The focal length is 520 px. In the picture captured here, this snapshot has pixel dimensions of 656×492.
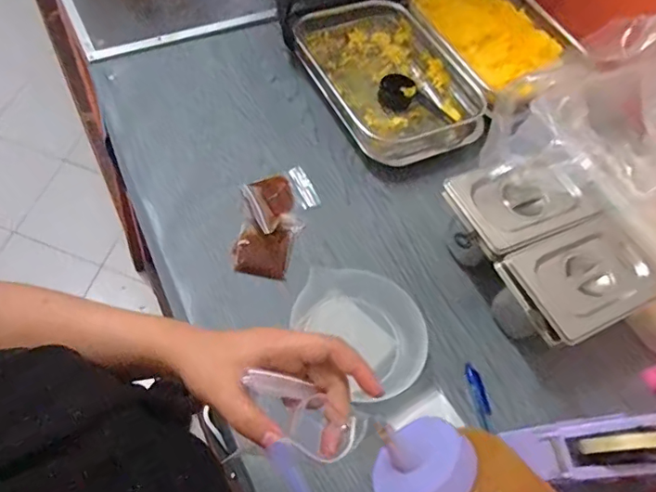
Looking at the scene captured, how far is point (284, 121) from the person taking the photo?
2.671 feet

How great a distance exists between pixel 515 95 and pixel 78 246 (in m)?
1.332

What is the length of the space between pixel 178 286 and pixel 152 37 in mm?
454

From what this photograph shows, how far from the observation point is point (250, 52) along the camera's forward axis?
34.00 inches

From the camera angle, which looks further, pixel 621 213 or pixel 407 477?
pixel 621 213

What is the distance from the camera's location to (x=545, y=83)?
757 millimetres

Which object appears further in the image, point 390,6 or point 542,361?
point 390,6

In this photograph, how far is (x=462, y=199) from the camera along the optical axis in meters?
0.662

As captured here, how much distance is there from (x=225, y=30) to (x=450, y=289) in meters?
0.566

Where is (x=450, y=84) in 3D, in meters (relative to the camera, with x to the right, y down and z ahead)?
(0.186, -0.254, 0.855)

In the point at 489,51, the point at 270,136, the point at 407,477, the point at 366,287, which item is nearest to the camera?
the point at 407,477

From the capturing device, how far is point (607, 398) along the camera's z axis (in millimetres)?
729

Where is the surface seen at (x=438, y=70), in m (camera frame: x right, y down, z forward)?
(0.169, -0.279, 0.864)

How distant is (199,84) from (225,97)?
0.049 metres

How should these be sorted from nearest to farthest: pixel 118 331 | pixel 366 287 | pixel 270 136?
pixel 118 331, pixel 366 287, pixel 270 136

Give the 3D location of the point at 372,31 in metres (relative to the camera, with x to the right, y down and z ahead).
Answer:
(0.070, -0.365, 0.907)

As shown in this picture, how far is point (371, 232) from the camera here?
2.440 feet

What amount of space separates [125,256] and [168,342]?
1141 millimetres

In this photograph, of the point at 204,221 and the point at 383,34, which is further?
the point at 383,34

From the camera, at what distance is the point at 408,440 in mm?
301

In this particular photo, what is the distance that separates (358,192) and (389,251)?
0.324 ft

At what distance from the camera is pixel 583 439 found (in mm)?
582

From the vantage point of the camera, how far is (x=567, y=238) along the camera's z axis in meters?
0.666
